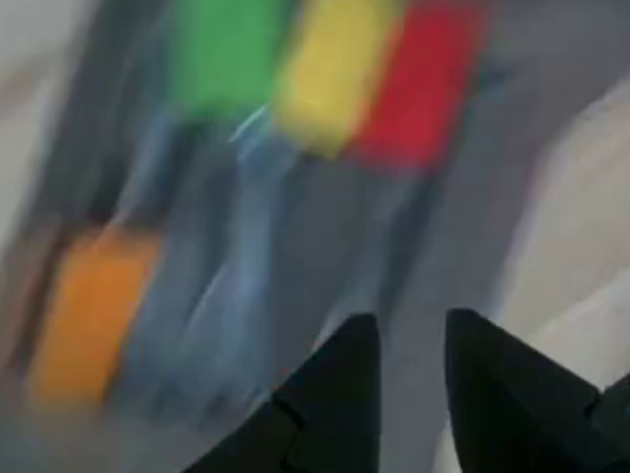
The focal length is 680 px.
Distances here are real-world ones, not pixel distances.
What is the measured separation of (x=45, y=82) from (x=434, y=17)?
14.0 cm

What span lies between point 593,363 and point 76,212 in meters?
0.222

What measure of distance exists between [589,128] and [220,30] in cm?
15.2

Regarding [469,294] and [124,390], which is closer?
[124,390]

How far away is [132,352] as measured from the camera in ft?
0.821

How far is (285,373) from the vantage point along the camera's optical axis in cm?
26.3

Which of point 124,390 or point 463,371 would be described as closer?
point 463,371

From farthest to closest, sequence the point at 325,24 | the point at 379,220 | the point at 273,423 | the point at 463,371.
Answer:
the point at 379,220, the point at 325,24, the point at 463,371, the point at 273,423

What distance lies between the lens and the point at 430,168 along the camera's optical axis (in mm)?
261

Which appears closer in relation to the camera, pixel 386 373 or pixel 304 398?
pixel 304 398

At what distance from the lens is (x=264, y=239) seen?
0.251 m

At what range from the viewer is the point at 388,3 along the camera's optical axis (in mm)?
244

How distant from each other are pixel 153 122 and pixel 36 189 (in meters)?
0.046

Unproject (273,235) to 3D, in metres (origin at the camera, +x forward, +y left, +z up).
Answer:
(0.252, 0.015, 0.000)

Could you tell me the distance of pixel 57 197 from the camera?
0.236m

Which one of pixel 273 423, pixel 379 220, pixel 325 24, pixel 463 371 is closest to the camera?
pixel 273 423

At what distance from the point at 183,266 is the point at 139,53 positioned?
76mm

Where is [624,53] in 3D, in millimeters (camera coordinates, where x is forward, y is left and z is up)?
(268, -126, 75)

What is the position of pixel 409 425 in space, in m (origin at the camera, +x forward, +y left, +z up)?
(0.281, -0.039, -0.078)

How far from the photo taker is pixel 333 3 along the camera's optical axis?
23.8 cm

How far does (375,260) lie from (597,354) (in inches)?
4.43

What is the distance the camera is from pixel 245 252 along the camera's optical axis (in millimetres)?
250

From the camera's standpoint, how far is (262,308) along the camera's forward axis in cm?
25.6
